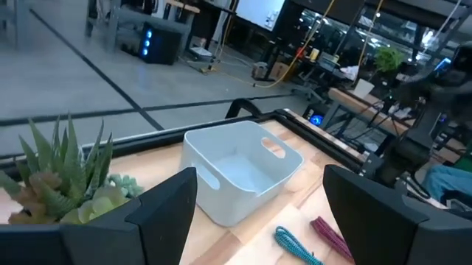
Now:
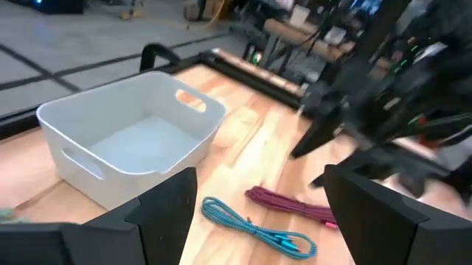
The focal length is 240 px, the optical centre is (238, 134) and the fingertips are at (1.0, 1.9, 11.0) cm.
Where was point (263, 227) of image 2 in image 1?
[324, 263]
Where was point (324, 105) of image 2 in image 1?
[382, 174]
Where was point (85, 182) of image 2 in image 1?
[200, 190]
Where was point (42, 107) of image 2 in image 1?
[187, 133]
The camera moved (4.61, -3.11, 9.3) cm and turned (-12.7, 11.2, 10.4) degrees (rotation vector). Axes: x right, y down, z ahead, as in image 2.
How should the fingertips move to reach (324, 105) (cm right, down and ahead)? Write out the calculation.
In image 1: (382, 174)
Lens distortion: small
Without the rotation = (382, 174) rotated by (12.7, -11.2, -10.4) degrees = (324, 99)
Shift in y = 99 − 105 = -6 px, too small to triangulate
Depth by eye ≈ 31.1 cm
Right of the camera ≈ 11.3 cm
Down from the camera ≈ -3.8 cm
From the fingertips = (right, down, depth) − fingertips = (11.3, -3.8, 31.1) − (1.0, 1.9, 11.0) = (10.3, -5.7, 20.1) cm
Between the fingers? no
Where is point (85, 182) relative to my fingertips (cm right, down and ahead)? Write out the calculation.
In image 1: (200, 190)
Lens distortion: small
Without the rotation = (200, 190) rotated by (12.7, -11.2, -10.4) degrees = (158, 148)
Shift in x = 158 − 85 = 73 px
Pixels from centre = 158 − 238 = -80 px
Depth = (focal length × move right − pixels from centre × move ahead) / shift = (240 × 4.61 − (-80) × 9.3) / 73 = (1106.4 − (-744)) / 73 = 1850.4 / 73 = 25.3 cm
Right of the camera ≈ -16.4 cm
Down from the camera ≈ 5.2 cm
From the fingertips = (right, down, depth) − fingertips = (-16.4, 5.2, 25.3) − (1.0, 1.9, 11.0) = (-17.4, 3.3, 14.3) cm
Between the fingers? no
